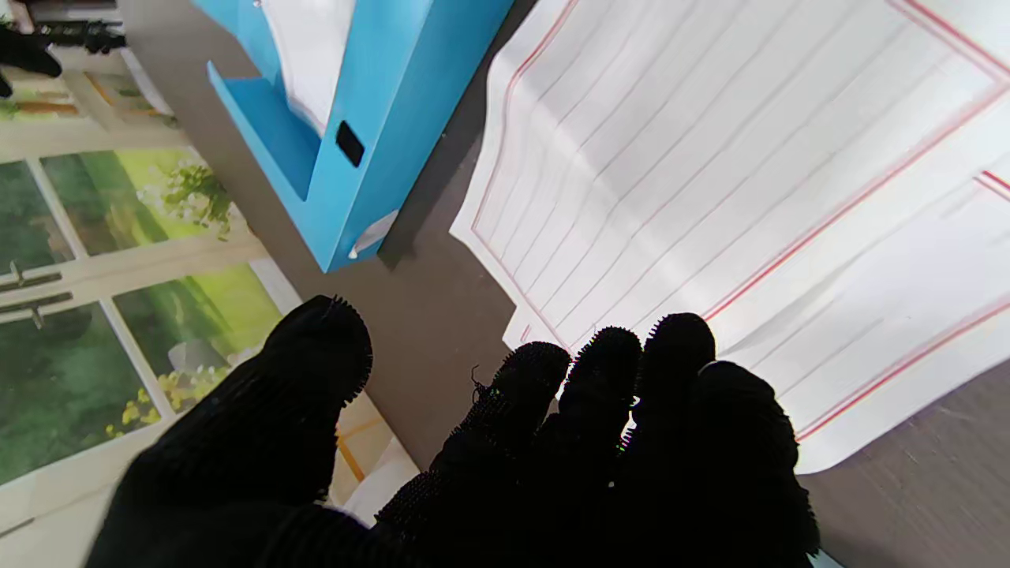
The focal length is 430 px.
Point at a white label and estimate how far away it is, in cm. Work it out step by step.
Pixel: (372, 234)
Endpoints: (350, 258), (398, 210)
Size in pixels = sqrt((398 - 350)**2 + (258 - 210)**2) = 68 px
Actual size ~ 6.0 cm
Depth = focal length * actual size / size in pixels = 430 * 6.0 / 68 = 37.9 cm
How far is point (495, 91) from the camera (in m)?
0.24
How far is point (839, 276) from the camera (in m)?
0.17
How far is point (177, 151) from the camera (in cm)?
72.5
